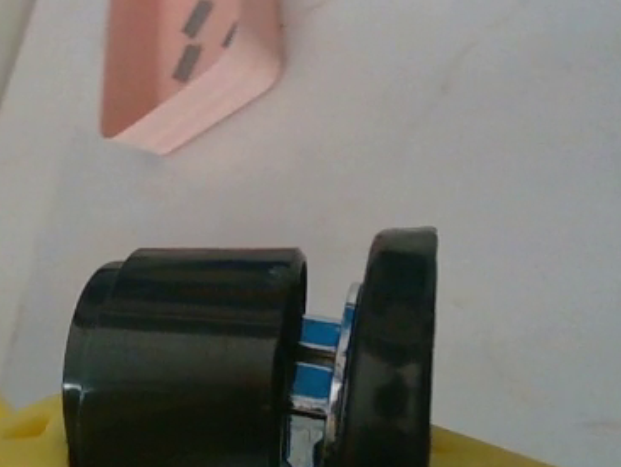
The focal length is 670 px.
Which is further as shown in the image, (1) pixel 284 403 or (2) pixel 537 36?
(2) pixel 537 36

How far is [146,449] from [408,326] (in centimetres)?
2.9

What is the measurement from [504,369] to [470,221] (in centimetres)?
5.9

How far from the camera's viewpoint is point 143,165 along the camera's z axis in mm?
453

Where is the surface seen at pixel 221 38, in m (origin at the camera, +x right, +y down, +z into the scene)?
(-0.059, -0.128, 0.430)

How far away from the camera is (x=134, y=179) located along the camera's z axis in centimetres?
45.5

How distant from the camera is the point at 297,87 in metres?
0.370

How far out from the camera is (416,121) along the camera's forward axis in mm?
308

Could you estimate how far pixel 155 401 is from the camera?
66 mm

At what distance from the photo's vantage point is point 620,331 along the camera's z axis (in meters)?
0.229

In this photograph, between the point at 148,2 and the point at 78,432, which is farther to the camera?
the point at 148,2

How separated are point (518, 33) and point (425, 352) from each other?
0.255 m

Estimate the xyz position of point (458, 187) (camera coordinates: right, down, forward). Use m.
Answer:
(0.060, -0.019, 0.284)

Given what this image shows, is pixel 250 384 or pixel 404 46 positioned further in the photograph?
pixel 404 46

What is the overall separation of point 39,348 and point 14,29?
1.569ft

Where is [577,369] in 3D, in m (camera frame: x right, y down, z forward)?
(0.087, 0.045, 0.234)

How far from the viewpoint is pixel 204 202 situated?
1.293ft

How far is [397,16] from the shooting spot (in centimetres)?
33.6

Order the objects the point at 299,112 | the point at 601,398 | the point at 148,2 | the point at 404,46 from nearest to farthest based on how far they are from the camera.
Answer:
the point at 601,398 → the point at 404,46 → the point at 299,112 → the point at 148,2

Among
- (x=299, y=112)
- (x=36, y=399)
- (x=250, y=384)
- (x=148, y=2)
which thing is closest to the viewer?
(x=250, y=384)

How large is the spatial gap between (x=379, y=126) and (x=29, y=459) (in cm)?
26.9

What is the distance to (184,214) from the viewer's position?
0.404 meters

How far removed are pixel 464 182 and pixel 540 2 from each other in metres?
0.081
